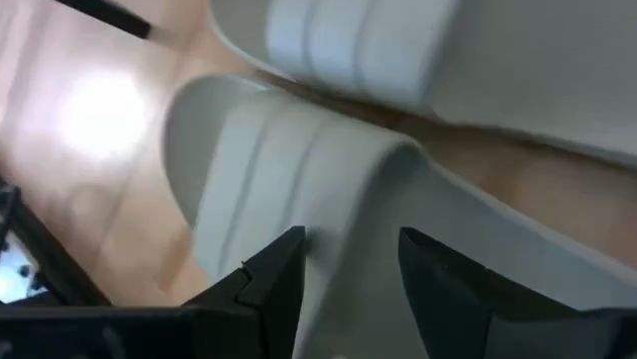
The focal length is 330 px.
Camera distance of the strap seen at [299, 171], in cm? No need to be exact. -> It's about 12 centimetres away.
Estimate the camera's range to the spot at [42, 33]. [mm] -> Maybe 260 millimetres.
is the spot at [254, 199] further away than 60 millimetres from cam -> yes
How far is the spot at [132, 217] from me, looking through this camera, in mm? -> Estimated at 237 millimetres.
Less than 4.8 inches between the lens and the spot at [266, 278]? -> yes
